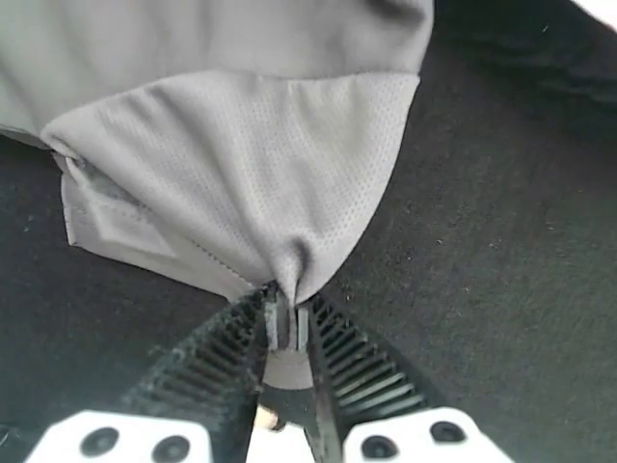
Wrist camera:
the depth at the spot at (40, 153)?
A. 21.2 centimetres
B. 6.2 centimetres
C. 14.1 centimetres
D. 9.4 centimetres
A.
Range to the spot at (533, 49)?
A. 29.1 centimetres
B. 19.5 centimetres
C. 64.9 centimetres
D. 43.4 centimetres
B.
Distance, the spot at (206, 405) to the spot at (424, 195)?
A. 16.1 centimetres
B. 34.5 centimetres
A.
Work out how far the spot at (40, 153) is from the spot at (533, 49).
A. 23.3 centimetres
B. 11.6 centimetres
A.
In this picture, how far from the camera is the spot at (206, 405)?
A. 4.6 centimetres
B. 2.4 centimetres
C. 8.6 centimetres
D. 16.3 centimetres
C.
